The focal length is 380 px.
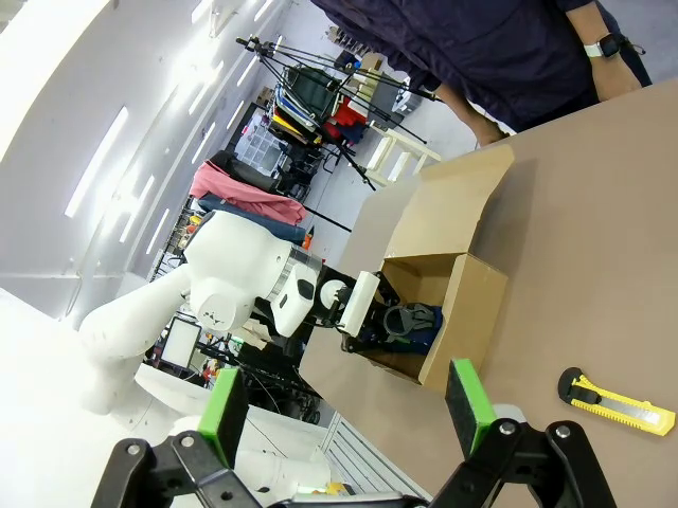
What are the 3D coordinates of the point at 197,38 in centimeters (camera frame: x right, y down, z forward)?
(-158.4, -247.8, 357.7)

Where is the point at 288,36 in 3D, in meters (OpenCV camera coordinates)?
(-0.817, -3.566, 5.349)

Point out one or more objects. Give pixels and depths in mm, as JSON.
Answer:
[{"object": "cardboard box", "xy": [466, 302], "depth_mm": 477}, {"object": "person", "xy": [498, 54], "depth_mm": 564}, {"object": "yellow-and-black utility knife", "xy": [620, 406], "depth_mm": 275}, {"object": "navy pencil case", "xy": [415, 337], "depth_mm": 499}, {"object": "bench", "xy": [551, 255], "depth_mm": 446}]

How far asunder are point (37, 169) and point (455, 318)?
2628 mm

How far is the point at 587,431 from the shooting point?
11.81 inches

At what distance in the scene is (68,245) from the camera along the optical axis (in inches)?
115.34

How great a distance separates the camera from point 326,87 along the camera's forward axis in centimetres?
307.2

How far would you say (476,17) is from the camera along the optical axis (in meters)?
0.524

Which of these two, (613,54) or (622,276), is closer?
(622,276)

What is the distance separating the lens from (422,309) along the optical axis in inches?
19.29

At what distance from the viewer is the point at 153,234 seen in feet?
18.197

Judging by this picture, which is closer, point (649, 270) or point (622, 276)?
point (649, 270)

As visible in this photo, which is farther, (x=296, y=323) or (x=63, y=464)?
(x=63, y=464)

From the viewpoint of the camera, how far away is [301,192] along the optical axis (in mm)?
5911

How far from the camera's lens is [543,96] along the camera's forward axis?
0.607 meters

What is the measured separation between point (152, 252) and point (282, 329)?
588.9 centimetres

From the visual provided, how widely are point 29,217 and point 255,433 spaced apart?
2080 mm

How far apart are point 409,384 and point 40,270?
3172 mm
